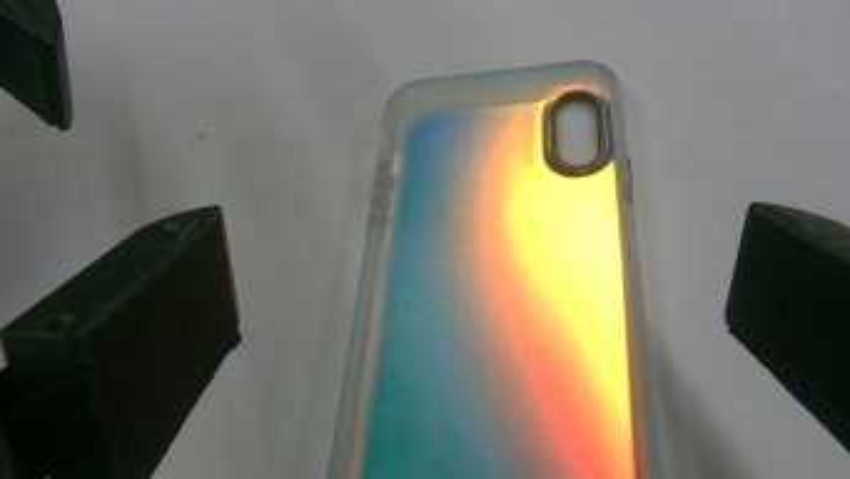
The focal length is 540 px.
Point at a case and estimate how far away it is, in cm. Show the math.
Location: (514, 340)
Endpoints: (357, 299), (639, 299)
Apparent span = 639 − 357 = 282 px
Physical span ≈ 7.7 cm
Depth = focal length × physical span ÷ apparent span = 540 × 7.7 ÷ 282 = 14.7 cm
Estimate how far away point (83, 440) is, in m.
0.058
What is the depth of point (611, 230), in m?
0.151
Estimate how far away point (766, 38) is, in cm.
17.4
